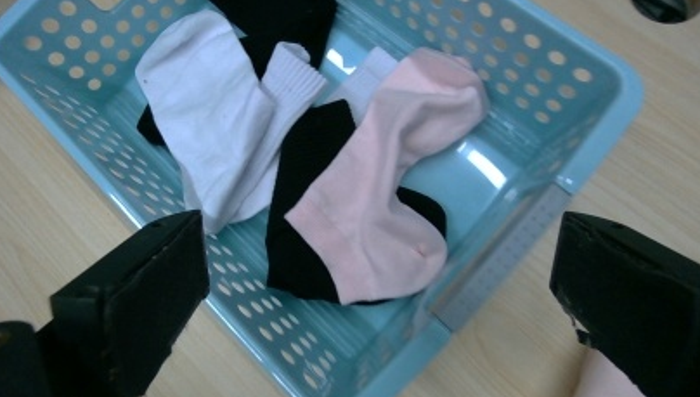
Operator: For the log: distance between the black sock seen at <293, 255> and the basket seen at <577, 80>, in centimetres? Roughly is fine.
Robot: 18
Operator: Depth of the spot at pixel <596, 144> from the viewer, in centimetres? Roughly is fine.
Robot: 17
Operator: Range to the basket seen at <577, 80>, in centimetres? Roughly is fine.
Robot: 19
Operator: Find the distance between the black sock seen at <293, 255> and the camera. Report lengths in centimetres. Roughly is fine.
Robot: 22
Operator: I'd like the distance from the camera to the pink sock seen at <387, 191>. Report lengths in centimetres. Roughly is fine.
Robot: 22
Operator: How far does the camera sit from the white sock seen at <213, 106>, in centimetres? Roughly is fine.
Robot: 25
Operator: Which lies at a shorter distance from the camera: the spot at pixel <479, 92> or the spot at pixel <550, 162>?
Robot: spot at pixel <550, 162>
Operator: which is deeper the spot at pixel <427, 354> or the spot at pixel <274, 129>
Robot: spot at pixel <274, 129>
